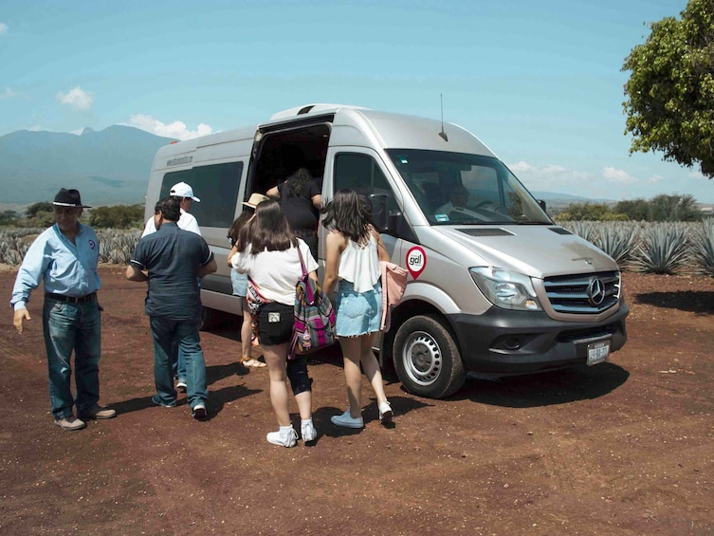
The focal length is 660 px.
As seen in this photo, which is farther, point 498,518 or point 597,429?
point 597,429

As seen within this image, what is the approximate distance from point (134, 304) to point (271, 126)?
577 cm

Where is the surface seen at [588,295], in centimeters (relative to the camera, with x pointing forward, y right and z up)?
(568, 197, -23)

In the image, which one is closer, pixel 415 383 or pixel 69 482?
pixel 69 482

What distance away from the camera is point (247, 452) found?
15.6 feet

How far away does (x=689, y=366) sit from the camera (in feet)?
23.6

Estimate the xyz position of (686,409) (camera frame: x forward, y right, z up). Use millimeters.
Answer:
(5696, 2820, -1207)

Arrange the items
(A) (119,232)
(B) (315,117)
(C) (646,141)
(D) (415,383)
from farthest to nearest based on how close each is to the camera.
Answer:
(A) (119,232), (C) (646,141), (B) (315,117), (D) (415,383)

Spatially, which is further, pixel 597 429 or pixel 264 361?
pixel 264 361

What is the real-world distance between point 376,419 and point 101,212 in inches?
2088

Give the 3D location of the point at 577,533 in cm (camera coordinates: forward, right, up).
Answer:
(355, 118, -142)

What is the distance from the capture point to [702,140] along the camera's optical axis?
30.2 ft

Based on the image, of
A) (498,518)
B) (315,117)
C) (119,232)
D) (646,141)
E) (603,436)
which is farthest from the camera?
(119,232)

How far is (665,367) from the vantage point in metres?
7.15

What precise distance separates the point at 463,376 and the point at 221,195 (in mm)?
4362

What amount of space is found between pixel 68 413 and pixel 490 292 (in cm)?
352

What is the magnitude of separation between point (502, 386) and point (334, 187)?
2603 mm

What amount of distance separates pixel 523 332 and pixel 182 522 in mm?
2957

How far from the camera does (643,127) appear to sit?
10.1 meters

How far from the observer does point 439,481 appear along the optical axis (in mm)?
4229

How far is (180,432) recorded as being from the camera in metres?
5.22

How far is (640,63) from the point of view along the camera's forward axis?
9.83 metres

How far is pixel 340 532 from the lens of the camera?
3.60 m
